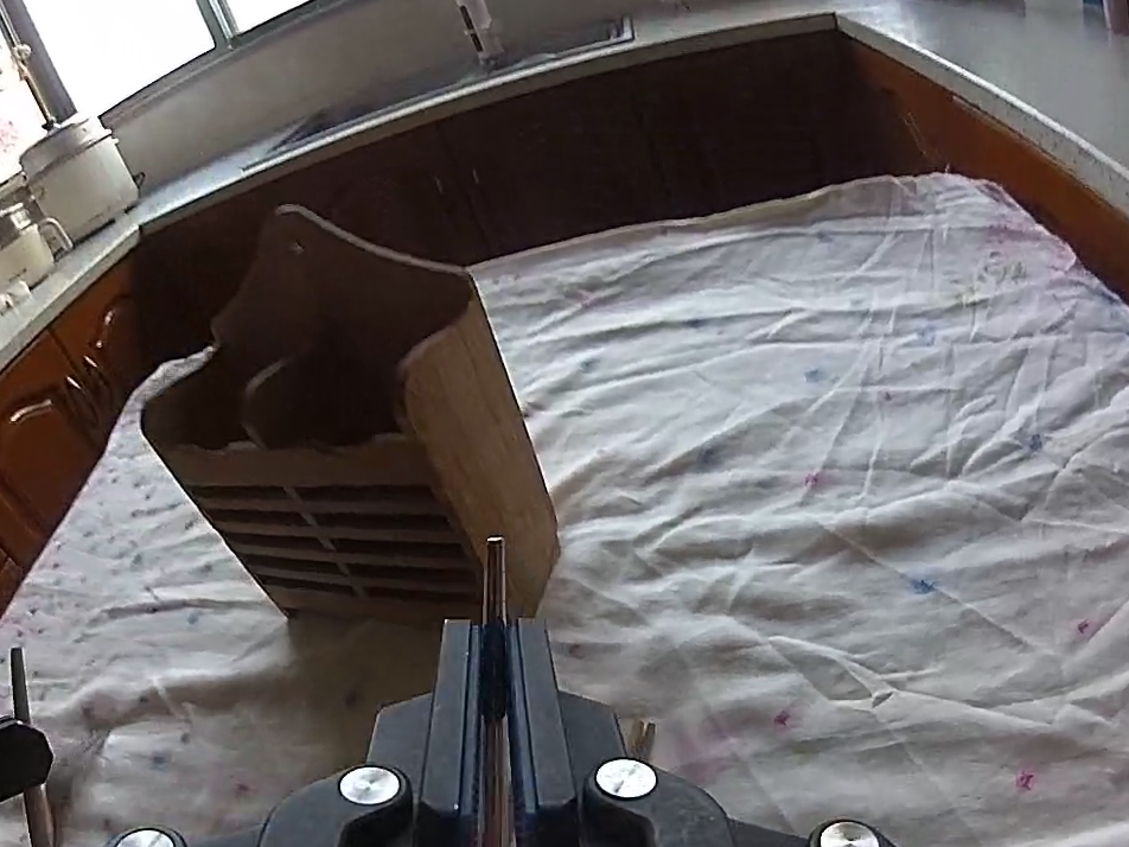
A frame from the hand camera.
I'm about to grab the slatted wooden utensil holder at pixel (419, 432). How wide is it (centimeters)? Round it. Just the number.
19
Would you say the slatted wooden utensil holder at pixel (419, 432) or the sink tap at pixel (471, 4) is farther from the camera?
sink tap
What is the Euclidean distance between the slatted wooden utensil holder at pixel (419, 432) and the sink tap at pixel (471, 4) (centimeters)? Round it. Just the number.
150
